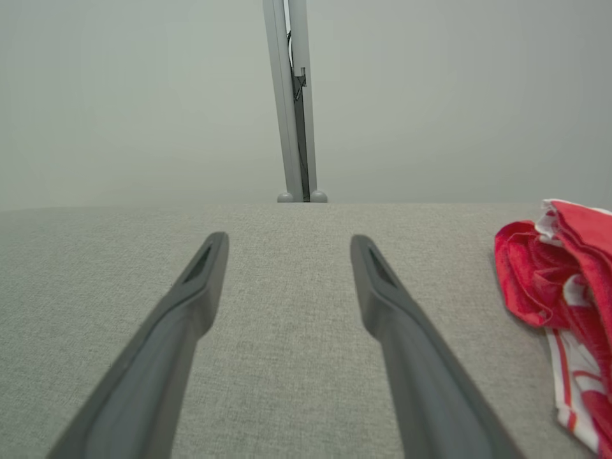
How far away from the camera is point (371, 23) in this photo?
0.530 m

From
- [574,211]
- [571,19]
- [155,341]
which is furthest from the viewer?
[571,19]

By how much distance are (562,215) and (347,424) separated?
19.1 cm

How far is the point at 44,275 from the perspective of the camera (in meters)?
0.301

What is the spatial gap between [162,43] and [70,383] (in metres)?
0.620

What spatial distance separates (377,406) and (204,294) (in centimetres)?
13.8

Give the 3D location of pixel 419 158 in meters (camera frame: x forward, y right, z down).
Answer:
(0.639, 0.229, -0.145)

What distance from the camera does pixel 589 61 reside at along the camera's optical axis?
0.507 m

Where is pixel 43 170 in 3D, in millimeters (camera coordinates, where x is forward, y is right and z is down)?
(780, -692, -156)

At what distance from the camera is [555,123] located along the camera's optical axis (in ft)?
1.855

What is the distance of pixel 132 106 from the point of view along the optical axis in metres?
0.660

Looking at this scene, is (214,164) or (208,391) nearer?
(208,391)

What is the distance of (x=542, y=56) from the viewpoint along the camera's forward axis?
20.29 inches

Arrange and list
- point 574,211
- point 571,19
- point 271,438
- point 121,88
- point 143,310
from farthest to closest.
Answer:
1. point 121,88
2. point 571,19
3. point 143,310
4. point 574,211
5. point 271,438

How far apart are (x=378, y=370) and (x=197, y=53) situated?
25.10 inches

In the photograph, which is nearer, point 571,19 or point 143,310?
point 143,310

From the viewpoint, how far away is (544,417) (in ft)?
0.532

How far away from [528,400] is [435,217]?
21.4 cm

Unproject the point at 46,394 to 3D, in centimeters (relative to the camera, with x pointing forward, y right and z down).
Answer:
(19.1, -16.7, 10.7)

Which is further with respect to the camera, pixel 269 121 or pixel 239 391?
pixel 269 121

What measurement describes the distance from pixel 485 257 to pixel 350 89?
1.422 feet

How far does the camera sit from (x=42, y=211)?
484 mm

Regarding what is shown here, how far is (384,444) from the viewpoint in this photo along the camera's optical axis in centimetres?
15.8
